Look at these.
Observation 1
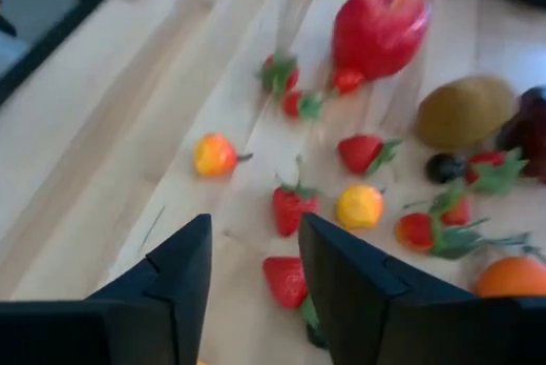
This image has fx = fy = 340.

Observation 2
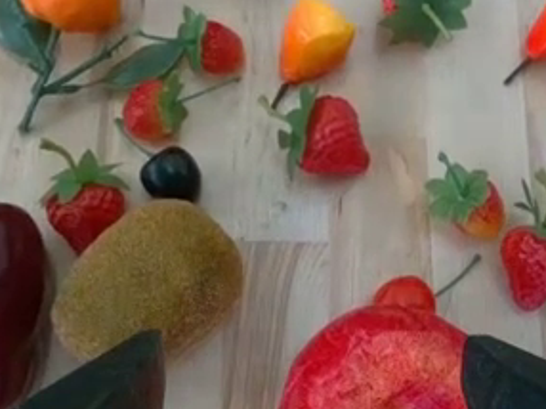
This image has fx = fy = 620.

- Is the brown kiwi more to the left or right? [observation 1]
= right
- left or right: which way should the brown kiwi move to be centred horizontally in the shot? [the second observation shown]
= right
